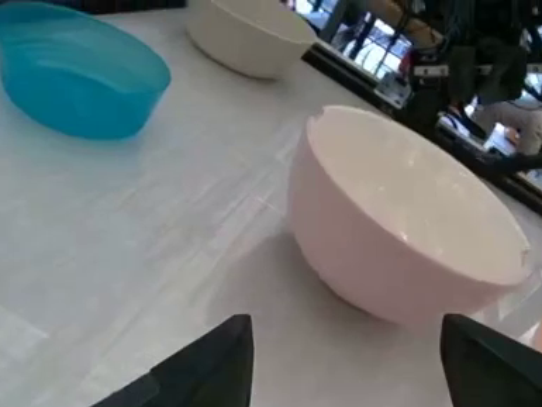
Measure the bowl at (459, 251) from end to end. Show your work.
Actual size ≈ 15.9 cm
Endpoints: (293, 164), (506, 292)
Size in the image = sqrt((506 - 293)^2 + (292 - 164)^2) = 249 px
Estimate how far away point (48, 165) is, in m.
0.303
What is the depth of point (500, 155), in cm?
77.4
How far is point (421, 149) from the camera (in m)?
0.407
